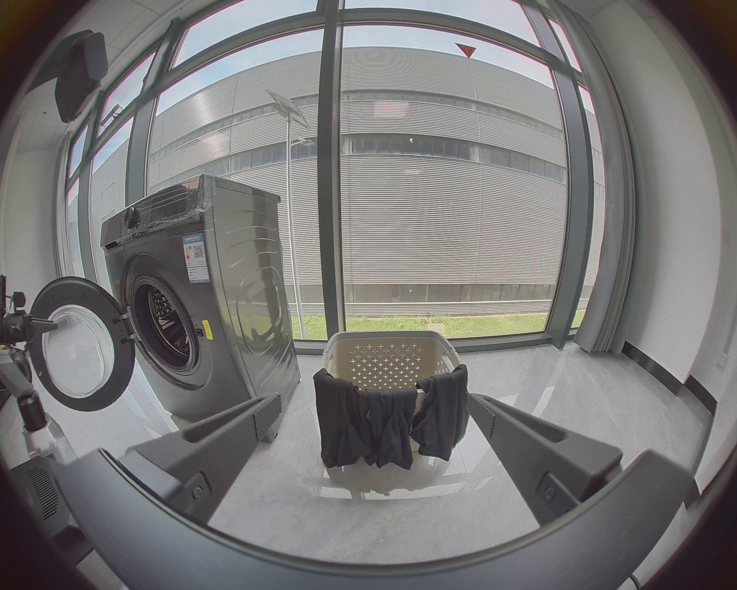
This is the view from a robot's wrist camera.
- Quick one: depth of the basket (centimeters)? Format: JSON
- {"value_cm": 72.1}
